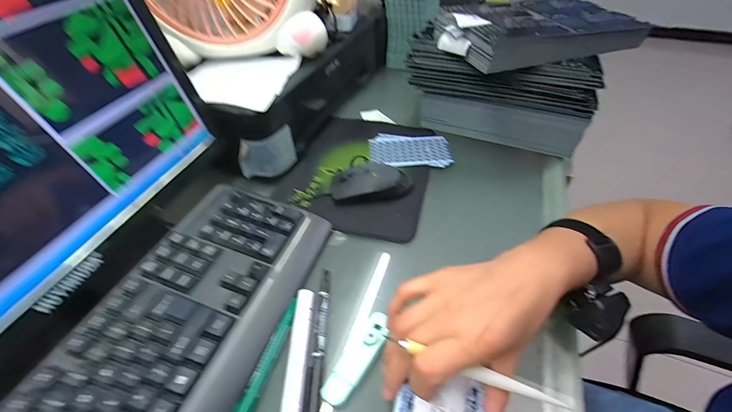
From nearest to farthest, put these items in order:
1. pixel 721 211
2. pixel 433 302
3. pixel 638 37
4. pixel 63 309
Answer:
pixel 433 302
pixel 721 211
pixel 63 309
pixel 638 37

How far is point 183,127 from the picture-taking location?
14.01 inches

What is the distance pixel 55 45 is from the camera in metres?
0.25

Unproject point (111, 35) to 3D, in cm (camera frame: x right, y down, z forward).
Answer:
(-23.0, -15.4, 27.9)

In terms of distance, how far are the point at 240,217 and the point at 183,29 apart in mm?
259

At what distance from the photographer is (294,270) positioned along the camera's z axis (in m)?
0.34

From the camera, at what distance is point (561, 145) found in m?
0.47

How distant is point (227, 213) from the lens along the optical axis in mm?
368

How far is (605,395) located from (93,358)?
0.63 metres

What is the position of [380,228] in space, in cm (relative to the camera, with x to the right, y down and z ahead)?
(1.9, 2.9, 39.4)

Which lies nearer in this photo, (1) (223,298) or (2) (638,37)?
(1) (223,298)

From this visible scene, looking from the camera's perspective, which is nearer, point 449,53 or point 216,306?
point 216,306

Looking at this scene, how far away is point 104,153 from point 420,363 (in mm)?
326

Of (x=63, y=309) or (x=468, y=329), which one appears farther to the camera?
(x=63, y=309)

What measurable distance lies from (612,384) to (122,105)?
0.83 meters

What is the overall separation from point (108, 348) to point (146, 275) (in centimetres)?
6.9

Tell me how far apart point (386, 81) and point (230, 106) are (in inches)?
17.22

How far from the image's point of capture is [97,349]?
0.26 metres

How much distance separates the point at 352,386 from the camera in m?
0.26

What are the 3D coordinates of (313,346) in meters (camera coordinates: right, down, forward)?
(-0.049, 0.131, 0.288)

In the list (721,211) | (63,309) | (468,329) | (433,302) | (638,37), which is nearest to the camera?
(468,329)

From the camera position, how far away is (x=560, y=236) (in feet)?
0.95

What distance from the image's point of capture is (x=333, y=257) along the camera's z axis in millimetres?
364
